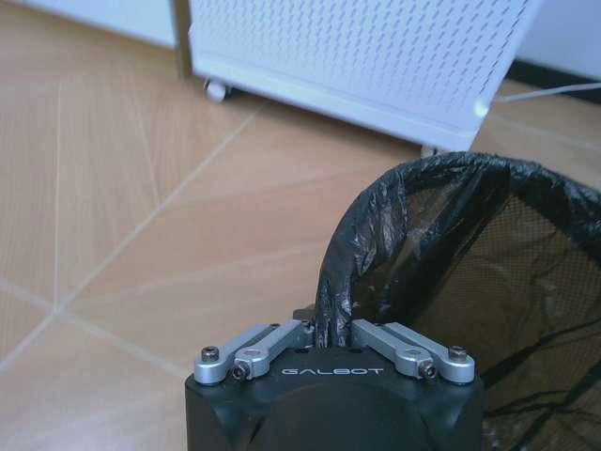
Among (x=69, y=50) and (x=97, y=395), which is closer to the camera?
(x=97, y=395)

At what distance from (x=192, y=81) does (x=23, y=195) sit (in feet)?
1.382

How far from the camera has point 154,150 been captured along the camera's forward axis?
2.142ft

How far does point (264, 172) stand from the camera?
2.126 ft

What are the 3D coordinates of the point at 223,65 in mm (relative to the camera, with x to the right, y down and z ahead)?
(-150, -315, 699)

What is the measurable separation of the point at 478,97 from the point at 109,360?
2.062ft

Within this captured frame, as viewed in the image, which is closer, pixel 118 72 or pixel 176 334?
pixel 176 334

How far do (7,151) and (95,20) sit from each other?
0.343 meters

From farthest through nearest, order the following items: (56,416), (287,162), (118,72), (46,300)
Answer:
(118,72)
(287,162)
(46,300)
(56,416)

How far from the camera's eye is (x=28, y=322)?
0.435m

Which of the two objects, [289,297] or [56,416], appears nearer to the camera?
[56,416]

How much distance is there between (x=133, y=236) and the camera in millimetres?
529

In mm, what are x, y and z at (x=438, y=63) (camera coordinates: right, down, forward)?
(205, -253, 555)

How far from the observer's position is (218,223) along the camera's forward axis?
1.846 ft

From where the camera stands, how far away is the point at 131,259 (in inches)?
19.87

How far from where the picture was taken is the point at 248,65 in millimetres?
678

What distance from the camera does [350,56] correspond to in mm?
596

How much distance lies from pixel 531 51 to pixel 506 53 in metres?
0.538

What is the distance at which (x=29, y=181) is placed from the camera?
22.51 inches

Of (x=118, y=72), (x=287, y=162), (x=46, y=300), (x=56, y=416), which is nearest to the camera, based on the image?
(x=56, y=416)

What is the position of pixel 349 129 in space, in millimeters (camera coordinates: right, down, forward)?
(97, -209, 762)

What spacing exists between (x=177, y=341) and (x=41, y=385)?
0.143m

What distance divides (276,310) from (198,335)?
0.329 feet
